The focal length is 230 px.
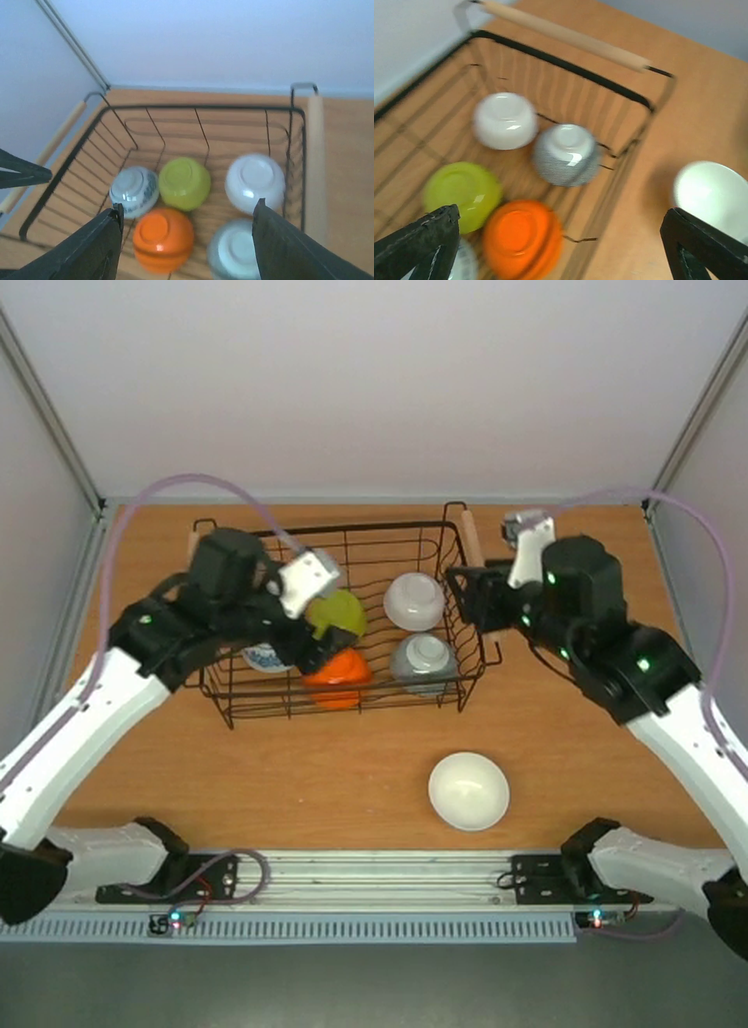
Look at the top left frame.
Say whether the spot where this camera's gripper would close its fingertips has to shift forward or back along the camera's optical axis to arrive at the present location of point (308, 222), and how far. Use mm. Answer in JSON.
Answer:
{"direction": "forward", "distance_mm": 124}

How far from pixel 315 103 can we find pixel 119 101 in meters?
0.657

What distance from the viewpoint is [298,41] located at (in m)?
0.494

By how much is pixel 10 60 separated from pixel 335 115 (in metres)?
0.850

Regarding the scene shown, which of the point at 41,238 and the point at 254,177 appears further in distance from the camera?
the point at 41,238

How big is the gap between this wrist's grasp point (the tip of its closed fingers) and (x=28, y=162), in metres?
0.202

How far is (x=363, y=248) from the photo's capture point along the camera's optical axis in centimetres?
35.0

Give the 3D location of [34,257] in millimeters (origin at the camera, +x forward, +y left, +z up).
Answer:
(528, 351, -279)

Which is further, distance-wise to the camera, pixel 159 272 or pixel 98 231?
pixel 159 272

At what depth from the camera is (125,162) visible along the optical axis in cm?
62.0

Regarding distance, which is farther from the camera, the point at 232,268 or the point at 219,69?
the point at 219,69

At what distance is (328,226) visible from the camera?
1.251 ft

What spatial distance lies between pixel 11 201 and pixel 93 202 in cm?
21.2

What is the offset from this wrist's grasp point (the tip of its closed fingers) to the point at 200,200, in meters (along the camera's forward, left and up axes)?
(0.356, -0.029, -0.088)

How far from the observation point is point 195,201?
0.445m

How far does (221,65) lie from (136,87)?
1.192 ft

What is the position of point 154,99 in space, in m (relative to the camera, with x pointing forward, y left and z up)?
(0.758, 0.104, 0.128)

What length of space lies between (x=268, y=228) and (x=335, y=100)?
56.7cm

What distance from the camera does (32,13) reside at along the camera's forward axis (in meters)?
0.664

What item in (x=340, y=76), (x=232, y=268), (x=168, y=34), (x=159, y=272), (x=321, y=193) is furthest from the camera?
(x=168, y=34)

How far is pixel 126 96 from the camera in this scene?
2.690 ft

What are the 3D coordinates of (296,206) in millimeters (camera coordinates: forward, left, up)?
(416, -202, -125)

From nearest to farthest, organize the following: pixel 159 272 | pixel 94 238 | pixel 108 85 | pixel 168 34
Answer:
pixel 94 238 → pixel 159 272 → pixel 168 34 → pixel 108 85

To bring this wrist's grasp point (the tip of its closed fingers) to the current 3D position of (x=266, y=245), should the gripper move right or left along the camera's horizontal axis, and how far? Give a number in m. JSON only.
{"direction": "right", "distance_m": 0.028}

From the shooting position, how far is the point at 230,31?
1.758ft

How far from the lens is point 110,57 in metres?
0.788

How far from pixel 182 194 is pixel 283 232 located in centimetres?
37.9
